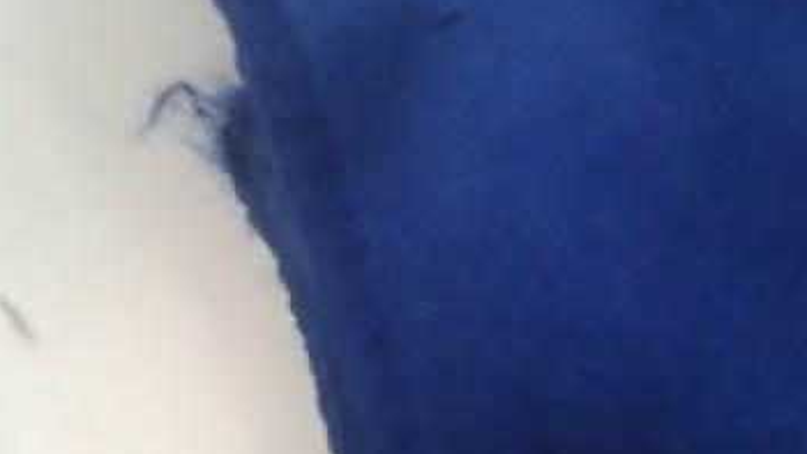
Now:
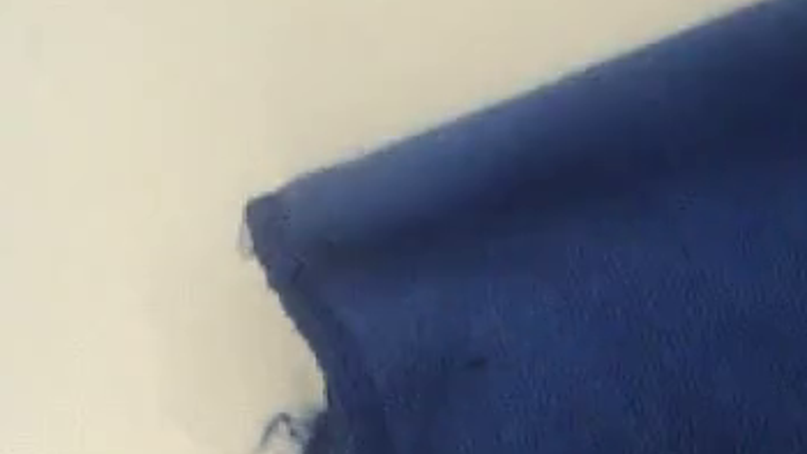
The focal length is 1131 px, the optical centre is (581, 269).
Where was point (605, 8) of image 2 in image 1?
out of view
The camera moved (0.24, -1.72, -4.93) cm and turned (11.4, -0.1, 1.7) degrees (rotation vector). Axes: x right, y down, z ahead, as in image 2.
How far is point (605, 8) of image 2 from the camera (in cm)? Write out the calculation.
In image 1: out of view, so can't triangulate
Depth ≈ 19.5 cm
